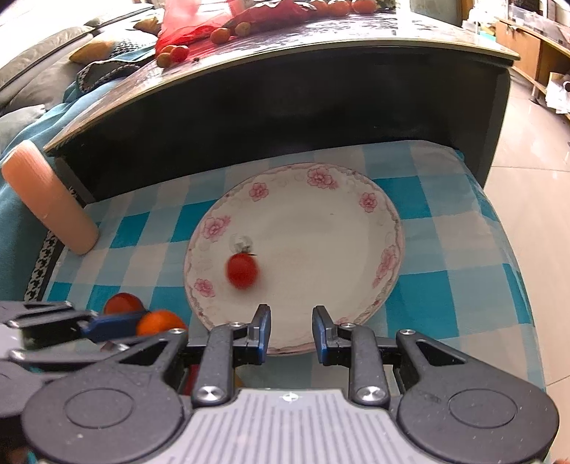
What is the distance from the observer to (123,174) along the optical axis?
36.4 centimetres

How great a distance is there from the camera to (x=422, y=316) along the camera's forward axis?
0.183 meters

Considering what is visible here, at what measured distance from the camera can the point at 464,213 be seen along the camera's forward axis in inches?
8.83

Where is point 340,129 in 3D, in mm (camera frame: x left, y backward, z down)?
(-63, -294, -117)

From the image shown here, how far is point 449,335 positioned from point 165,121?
0.359 m

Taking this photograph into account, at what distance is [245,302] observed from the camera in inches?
8.71

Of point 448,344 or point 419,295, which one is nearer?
point 448,344

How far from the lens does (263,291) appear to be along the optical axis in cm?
22.6

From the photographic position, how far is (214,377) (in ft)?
0.201

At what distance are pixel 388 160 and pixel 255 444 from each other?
300mm

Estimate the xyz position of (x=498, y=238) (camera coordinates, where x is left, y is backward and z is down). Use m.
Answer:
(-0.201, -0.202, 0.003)

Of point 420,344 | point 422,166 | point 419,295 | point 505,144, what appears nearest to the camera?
point 420,344

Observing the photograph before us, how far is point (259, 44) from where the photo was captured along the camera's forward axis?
255 mm

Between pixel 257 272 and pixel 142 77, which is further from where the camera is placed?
pixel 142 77

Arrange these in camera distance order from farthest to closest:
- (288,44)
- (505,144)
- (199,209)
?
1. (505,144)
2. (199,209)
3. (288,44)

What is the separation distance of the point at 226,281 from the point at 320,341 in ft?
0.503

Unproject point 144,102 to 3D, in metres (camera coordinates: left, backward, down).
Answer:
(0.161, -0.260, -0.151)

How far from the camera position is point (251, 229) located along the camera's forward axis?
268 millimetres

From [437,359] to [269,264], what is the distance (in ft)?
0.598

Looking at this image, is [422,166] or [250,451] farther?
[422,166]

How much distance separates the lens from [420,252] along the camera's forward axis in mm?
216

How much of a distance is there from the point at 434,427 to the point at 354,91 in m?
0.286

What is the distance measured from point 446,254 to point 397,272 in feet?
0.241
